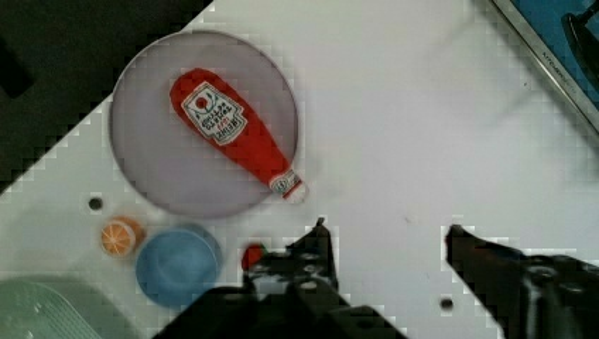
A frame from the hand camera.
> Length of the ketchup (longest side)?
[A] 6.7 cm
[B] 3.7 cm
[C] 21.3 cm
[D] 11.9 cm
[C] 21.3 cm
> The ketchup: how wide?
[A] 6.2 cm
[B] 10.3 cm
[A] 6.2 cm
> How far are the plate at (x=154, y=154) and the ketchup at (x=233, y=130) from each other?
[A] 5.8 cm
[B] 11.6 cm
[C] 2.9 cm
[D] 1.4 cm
[B] 11.6 cm
